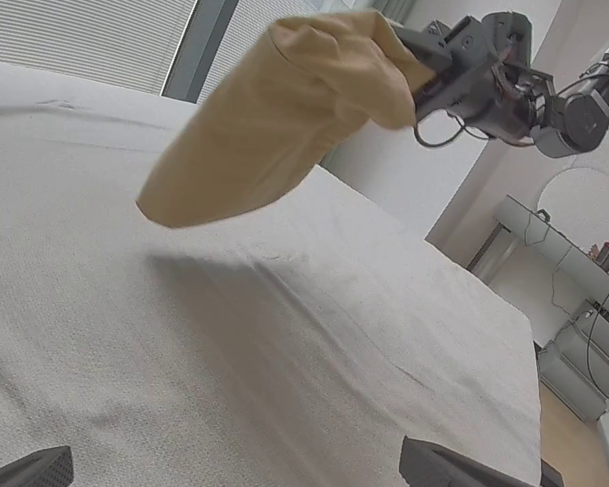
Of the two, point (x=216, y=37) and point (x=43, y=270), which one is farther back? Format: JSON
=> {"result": "point (x=216, y=37)"}
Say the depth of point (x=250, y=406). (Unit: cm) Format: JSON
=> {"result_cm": 23.9}
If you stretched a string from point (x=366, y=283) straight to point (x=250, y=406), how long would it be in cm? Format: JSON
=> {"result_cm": 34.2}
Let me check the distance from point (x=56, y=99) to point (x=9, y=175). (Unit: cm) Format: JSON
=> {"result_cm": 42.3}
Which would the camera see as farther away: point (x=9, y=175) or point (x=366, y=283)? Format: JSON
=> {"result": "point (x=366, y=283)"}
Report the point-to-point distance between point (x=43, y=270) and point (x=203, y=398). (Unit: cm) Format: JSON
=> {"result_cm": 16.4}
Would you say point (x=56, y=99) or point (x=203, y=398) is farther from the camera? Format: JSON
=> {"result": "point (x=56, y=99)"}
